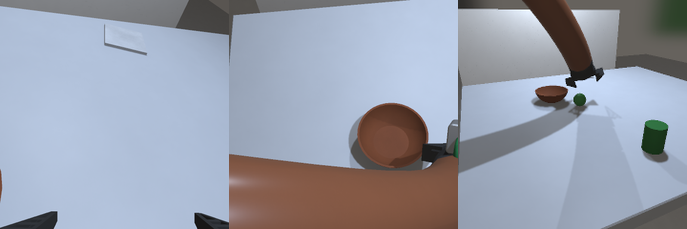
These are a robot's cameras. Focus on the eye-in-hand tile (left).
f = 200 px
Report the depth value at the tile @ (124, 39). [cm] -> 33
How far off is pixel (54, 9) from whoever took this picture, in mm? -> 536
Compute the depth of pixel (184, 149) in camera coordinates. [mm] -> 206
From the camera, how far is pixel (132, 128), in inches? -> 8
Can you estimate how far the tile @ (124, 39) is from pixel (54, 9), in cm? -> 31
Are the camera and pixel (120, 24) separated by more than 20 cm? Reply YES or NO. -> YES
